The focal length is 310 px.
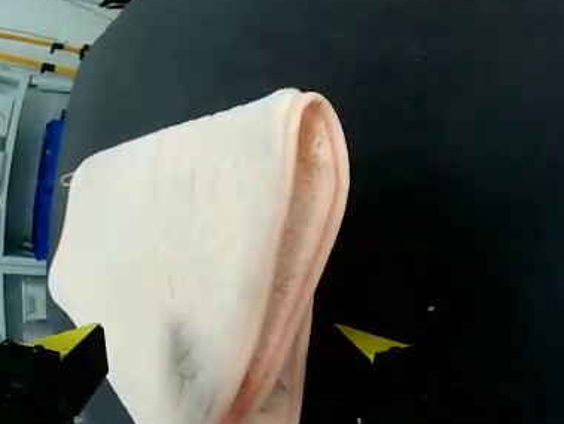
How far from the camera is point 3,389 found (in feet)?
0.129

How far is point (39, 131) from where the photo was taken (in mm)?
1715

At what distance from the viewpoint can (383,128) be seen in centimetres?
10.7

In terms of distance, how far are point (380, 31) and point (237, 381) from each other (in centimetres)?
13.8

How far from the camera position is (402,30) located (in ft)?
0.325

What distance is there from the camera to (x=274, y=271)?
9.7 centimetres

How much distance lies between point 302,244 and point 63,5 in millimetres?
2619

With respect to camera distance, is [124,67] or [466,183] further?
[124,67]

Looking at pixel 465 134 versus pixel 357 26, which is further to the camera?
pixel 357 26

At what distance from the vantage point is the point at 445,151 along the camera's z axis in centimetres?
9.1

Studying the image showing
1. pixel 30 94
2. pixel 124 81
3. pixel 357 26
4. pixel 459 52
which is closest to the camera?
pixel 459 52

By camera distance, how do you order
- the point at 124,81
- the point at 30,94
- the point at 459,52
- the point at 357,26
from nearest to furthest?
the point at 459,52
the point at 357,26
the point at 124,81
the point at 30,94

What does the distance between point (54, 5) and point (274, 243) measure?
2.606 meters

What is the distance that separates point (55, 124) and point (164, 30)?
199.9cm

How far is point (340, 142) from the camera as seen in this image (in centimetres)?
10.3

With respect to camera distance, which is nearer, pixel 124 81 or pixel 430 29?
pixel 430 29

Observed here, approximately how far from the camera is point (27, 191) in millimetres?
1702

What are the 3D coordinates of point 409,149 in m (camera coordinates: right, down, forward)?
(0.044, -0.021, 0.100)

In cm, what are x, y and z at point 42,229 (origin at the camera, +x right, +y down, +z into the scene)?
(-149.7, 10.3, 155.7)

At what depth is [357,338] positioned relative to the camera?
9.6cm

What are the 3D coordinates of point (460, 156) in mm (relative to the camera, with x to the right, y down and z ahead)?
(58, -17, 87)

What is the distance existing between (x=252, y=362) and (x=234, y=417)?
21 millimetres

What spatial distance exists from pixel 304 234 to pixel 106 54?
47.7 centimetres
